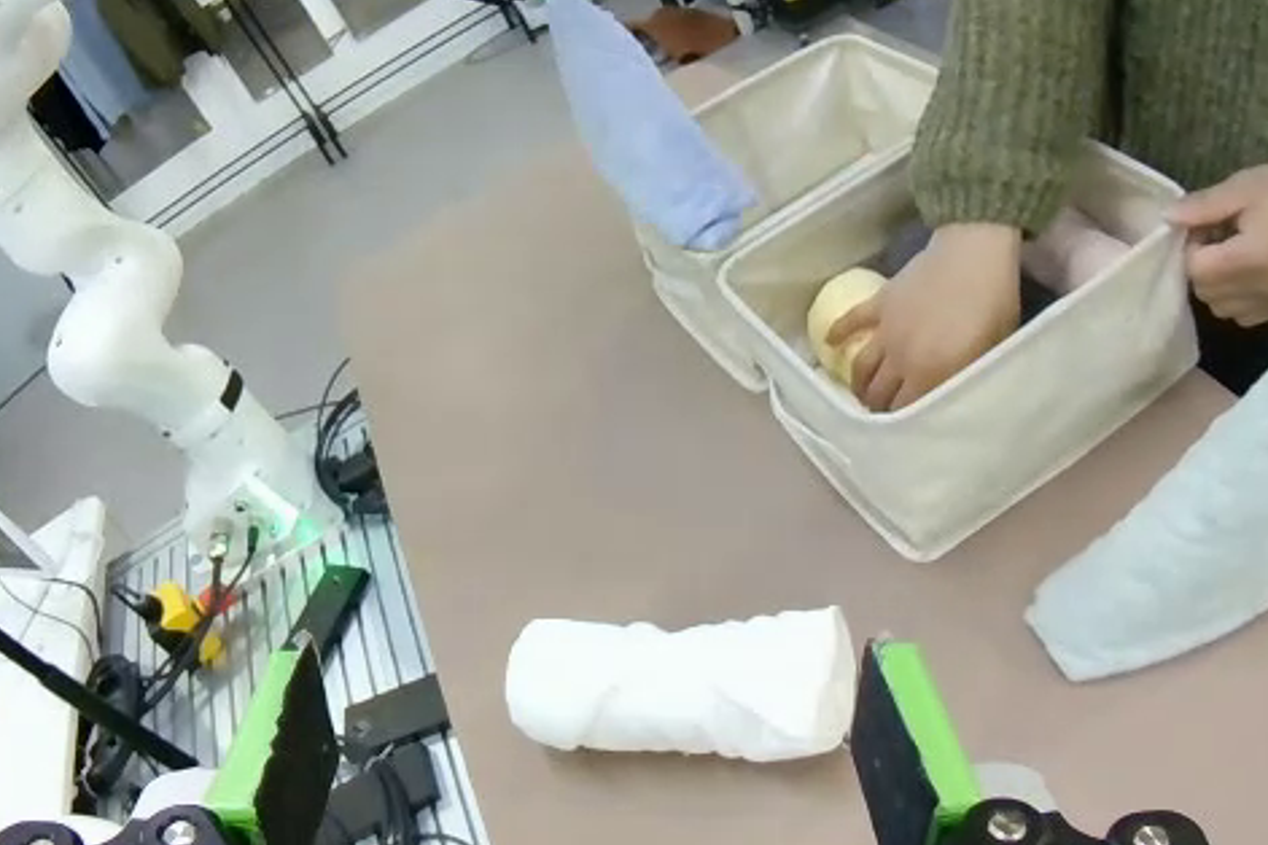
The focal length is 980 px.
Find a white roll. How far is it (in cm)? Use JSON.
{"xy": [765, 687], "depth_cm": 51.6}
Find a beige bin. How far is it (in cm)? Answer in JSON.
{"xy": [938, 466], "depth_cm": 56.2}
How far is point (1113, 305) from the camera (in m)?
0.54
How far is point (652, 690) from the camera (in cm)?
54.8
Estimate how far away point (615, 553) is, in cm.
74.3
